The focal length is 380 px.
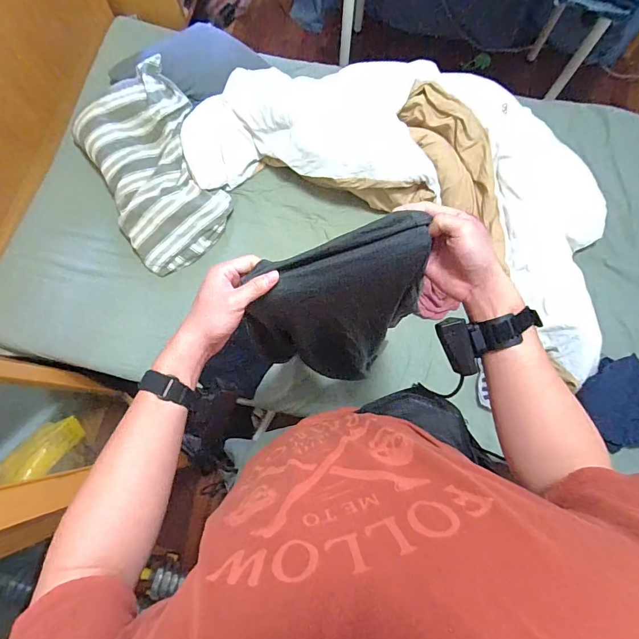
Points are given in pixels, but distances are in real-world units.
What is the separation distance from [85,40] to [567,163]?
5.704 ft

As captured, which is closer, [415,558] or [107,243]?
[415,558]

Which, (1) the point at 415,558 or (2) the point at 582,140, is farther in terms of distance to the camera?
(2) the point at 582,140

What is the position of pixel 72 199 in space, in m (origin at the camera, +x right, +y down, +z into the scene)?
(-0.800, -0.388, 1.243)

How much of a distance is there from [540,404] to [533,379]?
0.028 meters

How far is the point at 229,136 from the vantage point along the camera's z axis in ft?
4.149

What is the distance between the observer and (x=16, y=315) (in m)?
1.184

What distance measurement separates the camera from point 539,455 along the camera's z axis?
42.0 centimetres

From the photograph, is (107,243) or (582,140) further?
(582,140)

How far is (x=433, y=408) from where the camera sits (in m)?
0.555

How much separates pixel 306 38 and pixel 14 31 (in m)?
1.655

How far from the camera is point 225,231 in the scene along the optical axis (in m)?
1.271

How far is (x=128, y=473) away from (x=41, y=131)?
4.676ft

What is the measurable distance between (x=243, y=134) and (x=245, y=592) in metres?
1.319

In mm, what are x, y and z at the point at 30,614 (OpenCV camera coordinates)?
(-224, 229, 298)

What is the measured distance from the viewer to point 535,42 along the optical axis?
1.914 metres

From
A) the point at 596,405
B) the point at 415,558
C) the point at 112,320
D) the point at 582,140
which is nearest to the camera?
the point at 415,558

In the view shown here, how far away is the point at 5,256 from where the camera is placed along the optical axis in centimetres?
118.9

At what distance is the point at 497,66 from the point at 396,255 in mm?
2331

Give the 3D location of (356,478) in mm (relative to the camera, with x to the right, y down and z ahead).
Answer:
(33, 141, 341)

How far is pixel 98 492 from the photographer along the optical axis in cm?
37.2

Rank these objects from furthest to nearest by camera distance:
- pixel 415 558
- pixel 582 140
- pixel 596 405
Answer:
pixel 582 140
pixel 596 405
pixel 415 558

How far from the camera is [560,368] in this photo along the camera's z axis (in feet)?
3.531
